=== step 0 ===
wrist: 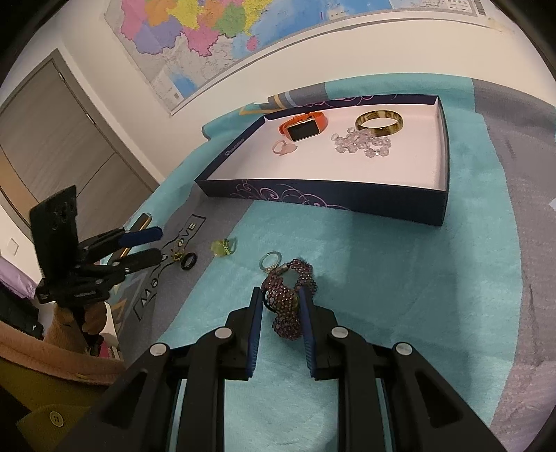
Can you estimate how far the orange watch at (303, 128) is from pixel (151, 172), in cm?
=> 137 cm
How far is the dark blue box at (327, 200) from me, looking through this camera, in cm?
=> 17 cm
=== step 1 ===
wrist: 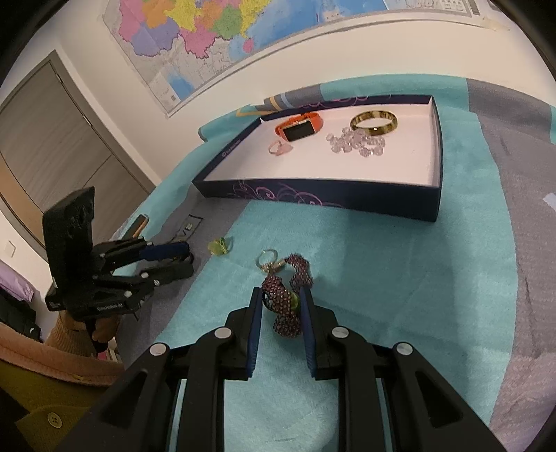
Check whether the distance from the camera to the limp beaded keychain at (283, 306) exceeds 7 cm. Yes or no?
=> yes
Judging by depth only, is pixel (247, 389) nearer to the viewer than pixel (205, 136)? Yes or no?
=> yes
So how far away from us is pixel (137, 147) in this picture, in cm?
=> 104 cm
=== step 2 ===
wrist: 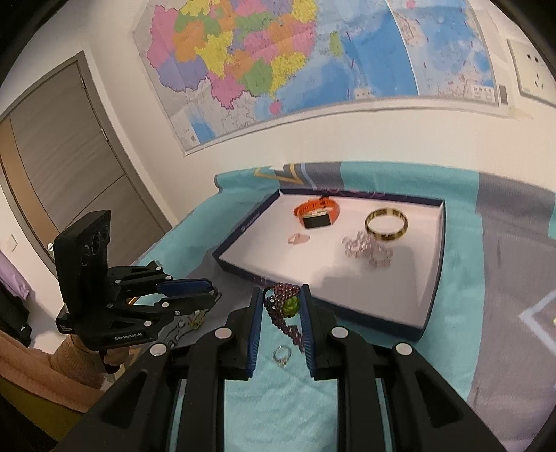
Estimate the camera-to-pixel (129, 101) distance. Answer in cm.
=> 70 cm
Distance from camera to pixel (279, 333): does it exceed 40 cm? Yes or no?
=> no
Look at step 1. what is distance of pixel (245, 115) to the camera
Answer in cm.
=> 44 cm
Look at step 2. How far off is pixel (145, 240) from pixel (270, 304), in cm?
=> 148 cm
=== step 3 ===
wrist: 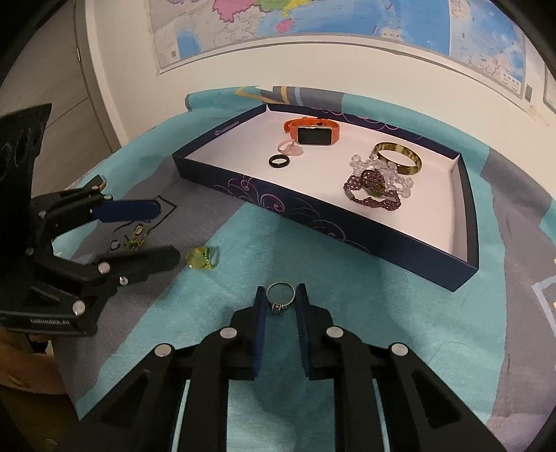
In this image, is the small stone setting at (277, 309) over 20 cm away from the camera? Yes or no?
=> no
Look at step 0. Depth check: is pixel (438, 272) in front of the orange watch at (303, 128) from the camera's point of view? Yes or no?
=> yes
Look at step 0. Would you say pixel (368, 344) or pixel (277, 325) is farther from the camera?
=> pixel (277, 325)
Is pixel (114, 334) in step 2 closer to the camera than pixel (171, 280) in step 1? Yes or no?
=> yes
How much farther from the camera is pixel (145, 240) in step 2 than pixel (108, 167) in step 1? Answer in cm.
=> 29 cm
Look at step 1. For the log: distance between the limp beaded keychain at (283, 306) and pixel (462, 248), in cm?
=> 12 cm
